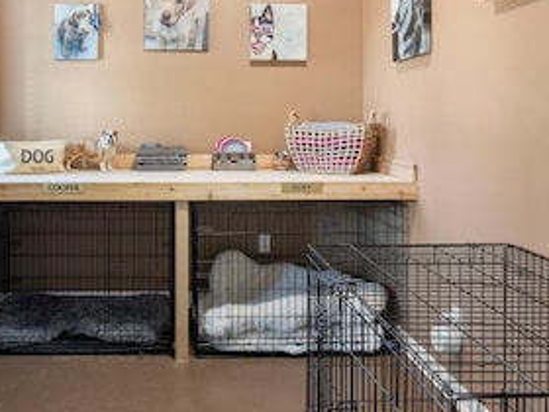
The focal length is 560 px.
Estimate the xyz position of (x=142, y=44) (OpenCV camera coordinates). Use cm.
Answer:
(-83, -101, 333)

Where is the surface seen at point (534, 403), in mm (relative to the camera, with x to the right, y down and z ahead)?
(810, 609, 2033)

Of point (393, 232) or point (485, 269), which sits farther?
point (393, 232)

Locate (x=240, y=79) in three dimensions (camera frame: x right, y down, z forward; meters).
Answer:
(-0.23, -0.80, 3.47)

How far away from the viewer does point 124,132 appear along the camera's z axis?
340cm

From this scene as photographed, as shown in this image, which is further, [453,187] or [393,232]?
[393,232]

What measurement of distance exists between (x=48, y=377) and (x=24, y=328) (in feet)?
1.55

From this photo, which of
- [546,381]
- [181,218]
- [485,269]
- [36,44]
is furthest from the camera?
[36,44]

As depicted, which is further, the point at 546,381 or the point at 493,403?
the point at 493,403

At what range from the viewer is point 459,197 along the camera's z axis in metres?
2.43

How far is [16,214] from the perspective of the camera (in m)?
3.33

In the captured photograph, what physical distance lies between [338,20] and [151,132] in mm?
1370

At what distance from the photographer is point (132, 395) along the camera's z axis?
2.45 metres

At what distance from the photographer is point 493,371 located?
85.8 inches

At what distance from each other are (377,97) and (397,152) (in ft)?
1.48

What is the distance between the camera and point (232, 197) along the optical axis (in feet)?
8.85

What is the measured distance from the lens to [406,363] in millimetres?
1351

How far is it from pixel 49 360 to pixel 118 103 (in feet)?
4.97

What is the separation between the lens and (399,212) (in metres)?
3.05

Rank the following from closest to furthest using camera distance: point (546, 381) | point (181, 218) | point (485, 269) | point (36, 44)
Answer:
point (546, 381), point (485, 269), point (181, 218), point (36, 44)

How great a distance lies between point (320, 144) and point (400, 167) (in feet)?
1.40

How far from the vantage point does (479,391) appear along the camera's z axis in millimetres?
2256

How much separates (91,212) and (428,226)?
1.95 metres
